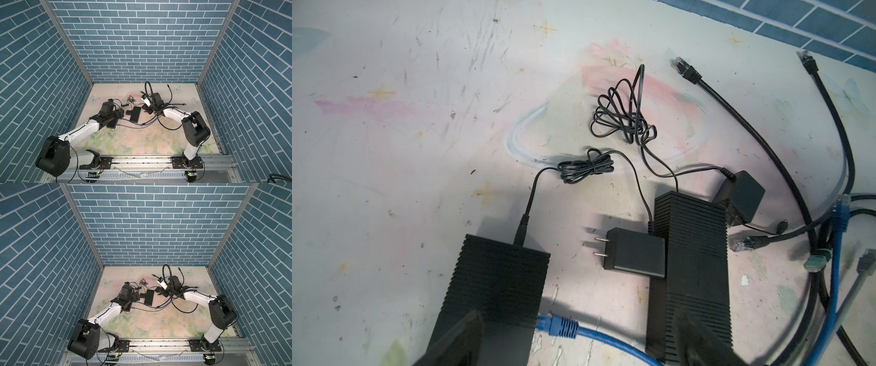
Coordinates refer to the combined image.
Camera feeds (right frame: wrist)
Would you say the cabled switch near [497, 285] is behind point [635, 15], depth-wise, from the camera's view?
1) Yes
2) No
2)
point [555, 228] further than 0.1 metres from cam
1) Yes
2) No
1)
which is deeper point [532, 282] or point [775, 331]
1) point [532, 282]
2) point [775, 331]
2)
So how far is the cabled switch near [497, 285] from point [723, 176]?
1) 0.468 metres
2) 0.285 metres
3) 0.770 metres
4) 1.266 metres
2)
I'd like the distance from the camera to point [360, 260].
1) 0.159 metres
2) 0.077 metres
1)
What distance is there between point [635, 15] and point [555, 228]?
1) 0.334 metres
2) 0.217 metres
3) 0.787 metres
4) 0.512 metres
1)
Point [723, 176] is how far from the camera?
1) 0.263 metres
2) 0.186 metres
1)
